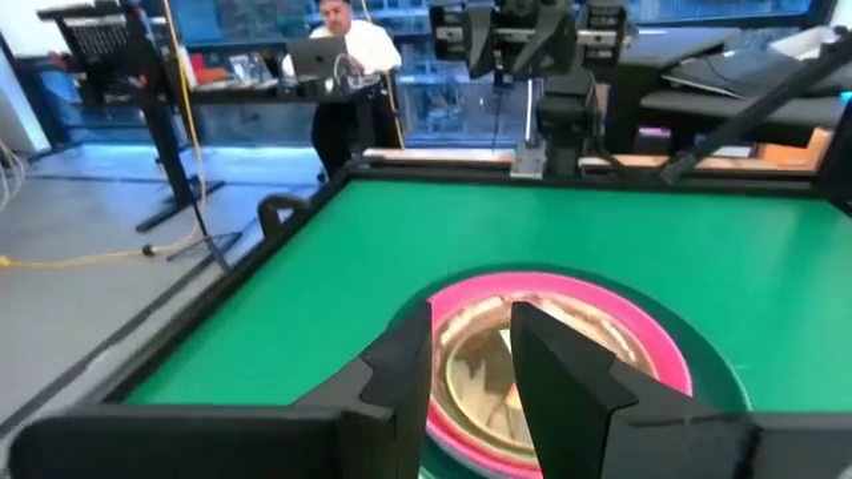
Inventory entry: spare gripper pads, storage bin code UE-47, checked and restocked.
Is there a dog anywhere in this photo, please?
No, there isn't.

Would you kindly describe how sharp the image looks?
The image is rather soft and slightly blurry, especially in the background.

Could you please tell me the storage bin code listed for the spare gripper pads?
UE-47

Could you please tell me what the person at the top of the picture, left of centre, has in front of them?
It is an open laptop.

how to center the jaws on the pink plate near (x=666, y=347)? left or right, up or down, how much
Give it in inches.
right: 6.2, down: 4.6

